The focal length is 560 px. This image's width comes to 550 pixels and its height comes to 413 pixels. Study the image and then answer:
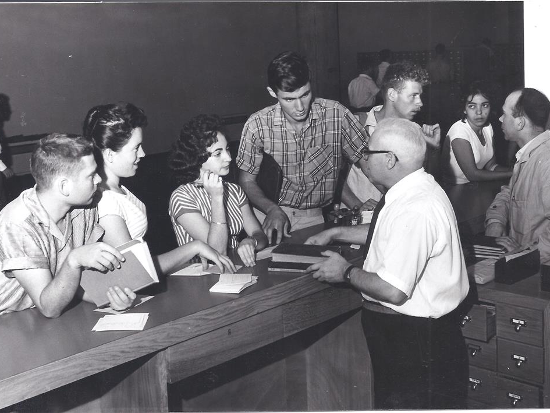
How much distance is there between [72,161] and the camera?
6.95 feet

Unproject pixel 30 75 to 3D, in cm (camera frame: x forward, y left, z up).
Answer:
(314, 137, 73)

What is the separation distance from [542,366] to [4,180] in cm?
272

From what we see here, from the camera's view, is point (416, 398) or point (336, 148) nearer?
point (416, 398)

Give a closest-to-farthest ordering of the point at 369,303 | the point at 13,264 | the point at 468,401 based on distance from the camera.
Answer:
the point at 13,264 → the point at 369,303 → the point at 468,401

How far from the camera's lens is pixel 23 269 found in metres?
2.00

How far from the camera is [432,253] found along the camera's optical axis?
7.04 ft

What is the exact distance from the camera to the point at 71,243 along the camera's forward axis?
2226 millimetres

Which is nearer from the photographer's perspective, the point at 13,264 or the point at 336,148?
the point at 13,264

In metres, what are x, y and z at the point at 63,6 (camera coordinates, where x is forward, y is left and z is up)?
(4.12, 1.56, 1.47)

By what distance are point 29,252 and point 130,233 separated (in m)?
0.53

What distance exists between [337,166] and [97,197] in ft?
5.94

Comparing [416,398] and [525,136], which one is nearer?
[416,398]

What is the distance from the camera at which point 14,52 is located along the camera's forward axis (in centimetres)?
279

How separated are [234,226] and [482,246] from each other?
1365 millimetres

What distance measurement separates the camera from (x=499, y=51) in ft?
10.9

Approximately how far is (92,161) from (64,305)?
55 centimetres

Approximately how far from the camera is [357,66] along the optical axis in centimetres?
478

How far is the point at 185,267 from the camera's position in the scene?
263 centimetres

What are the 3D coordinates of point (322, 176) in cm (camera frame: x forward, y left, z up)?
(371, -32, 20)

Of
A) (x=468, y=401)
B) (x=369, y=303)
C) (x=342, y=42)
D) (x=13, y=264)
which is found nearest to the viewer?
(x=13, y=264)

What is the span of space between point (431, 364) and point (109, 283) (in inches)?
53.3

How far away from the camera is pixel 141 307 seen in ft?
7.04
